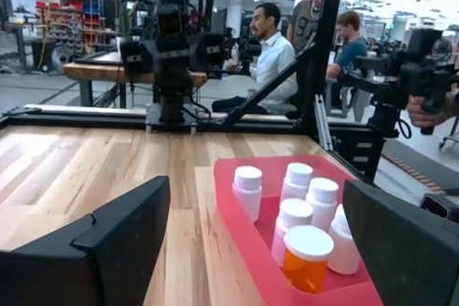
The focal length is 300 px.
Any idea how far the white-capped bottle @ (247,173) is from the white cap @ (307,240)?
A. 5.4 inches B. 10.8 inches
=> A
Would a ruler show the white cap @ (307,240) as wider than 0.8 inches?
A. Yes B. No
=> A
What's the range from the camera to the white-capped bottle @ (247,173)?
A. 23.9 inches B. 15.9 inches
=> B
